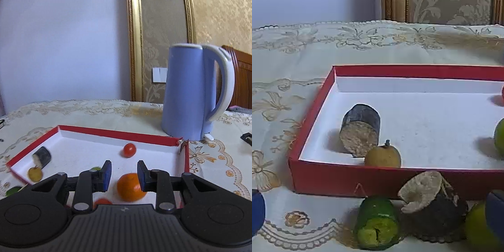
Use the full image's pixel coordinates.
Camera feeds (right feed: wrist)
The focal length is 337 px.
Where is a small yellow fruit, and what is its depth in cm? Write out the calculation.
Position in the image: (382, 156)
Edge pixels: (367, 152), (400, 154)
Size in the image = √((400 - 367)² + (154 - 152)²) = 33 px
Physical size ≈ 2.6 cm
Depth = focal length × physical size / size in the image = 337 × 2.6 / 33 = 26.6 cm
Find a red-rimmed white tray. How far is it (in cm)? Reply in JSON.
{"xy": [476, 177], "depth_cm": 23.0}
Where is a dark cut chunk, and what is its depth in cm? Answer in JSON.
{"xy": [361, 128], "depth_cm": 29.0}
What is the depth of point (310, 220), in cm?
23.5
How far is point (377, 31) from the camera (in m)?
0.664
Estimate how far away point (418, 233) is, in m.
0.222
